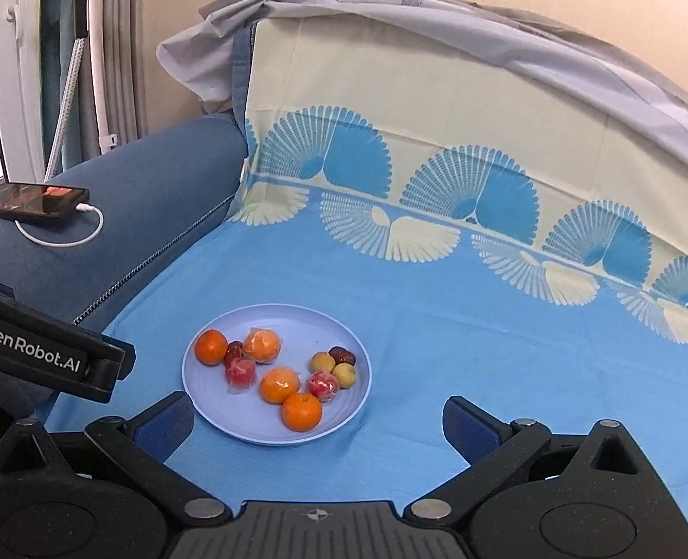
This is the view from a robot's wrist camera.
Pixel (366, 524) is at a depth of 2 in.
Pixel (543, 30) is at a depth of 24 in.
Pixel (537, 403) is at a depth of 16 in.
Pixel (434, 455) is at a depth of 13 in.
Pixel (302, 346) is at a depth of 17 in.
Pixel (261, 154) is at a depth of 29 in.
